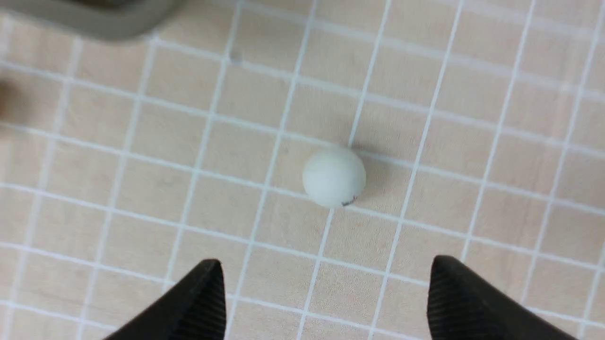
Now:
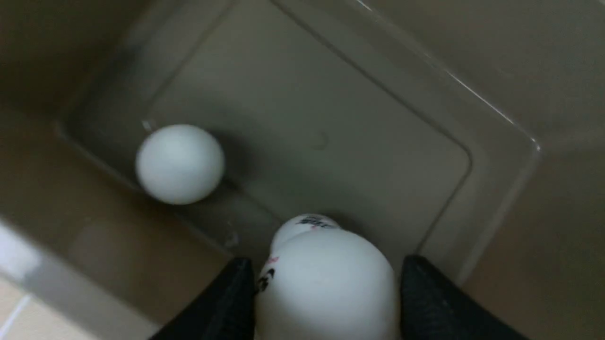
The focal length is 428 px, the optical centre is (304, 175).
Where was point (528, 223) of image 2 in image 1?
out of view
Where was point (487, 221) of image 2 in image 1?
out of view
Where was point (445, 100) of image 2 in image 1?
out of view
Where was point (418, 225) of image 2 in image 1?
out of view
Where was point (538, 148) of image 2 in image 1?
out of view
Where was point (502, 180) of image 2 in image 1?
out of view
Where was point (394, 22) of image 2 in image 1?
out of view
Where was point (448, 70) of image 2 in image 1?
out of view
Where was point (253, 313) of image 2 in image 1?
on the gripper
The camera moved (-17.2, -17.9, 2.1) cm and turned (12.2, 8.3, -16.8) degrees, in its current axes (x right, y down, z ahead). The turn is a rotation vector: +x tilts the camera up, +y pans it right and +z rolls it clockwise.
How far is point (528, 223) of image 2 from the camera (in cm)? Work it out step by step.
Match in image 1: out of view, so can't triangulate
Depth by eye ≈ 25.9 cm
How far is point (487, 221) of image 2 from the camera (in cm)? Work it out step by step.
Match in image 1: out of view, so can't triangulate
Depth by eye ≈ 27.7 cm
